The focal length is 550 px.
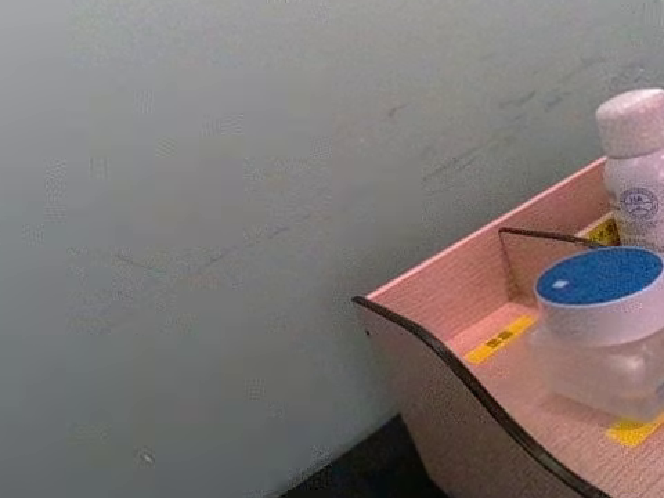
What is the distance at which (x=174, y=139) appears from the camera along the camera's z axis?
0.36 meters

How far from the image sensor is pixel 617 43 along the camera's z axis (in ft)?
1.59

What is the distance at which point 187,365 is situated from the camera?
1.296 ft

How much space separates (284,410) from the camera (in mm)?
430

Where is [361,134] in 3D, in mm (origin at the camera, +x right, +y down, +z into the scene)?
(23, -87, 412)

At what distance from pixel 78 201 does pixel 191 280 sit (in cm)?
9.1

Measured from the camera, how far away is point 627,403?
27.2cm

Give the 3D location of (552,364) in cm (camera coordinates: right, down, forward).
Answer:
(12.3, 6.4, 30.7)

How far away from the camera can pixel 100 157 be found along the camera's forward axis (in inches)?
13.75

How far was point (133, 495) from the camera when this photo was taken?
0.40m

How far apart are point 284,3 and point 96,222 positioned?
197 mm

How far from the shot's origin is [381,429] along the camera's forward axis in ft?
1.48

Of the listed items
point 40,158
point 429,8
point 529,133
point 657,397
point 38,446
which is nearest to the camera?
point 657,397

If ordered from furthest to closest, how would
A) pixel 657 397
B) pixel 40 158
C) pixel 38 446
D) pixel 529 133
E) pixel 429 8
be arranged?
pixel 529 133 → pixel 429 8 → pixel 38 446 → pixel 40 158 → pixel 657 397

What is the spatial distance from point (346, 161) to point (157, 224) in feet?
0.48

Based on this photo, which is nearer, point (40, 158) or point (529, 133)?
point (40, 158)

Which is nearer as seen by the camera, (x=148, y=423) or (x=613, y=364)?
(x=613, y=364)

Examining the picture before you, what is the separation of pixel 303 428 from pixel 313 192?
186 mm

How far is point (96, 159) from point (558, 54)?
38.5cm

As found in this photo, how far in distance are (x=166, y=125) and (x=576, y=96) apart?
1.163 ft

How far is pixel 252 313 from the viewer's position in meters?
0.41

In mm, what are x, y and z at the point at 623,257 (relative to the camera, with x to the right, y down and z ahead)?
(151, 5, 282)
